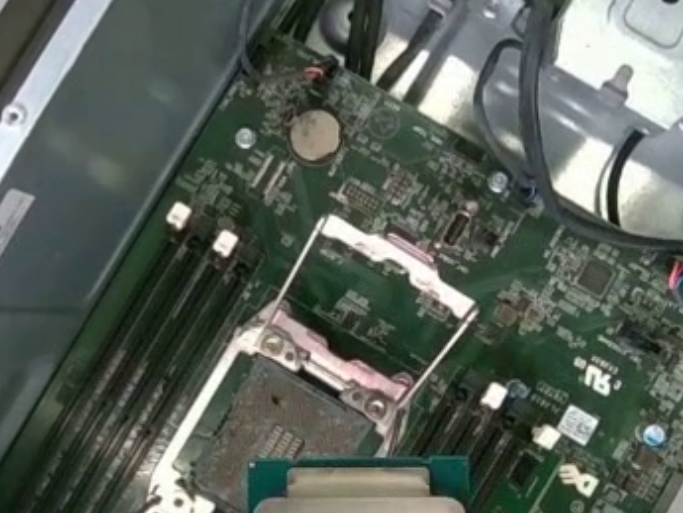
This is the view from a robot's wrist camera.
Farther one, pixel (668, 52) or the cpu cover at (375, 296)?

The cpu cover at (375, 296).

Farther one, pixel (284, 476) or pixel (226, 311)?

Pixel (226, 311).

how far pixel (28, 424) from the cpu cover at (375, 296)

0.145 metres.

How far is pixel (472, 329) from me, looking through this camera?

0.308 metres.

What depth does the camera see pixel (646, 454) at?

0.302 metres.

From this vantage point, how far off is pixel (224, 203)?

0.310 metres.

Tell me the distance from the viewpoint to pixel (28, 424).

0.302 metres.

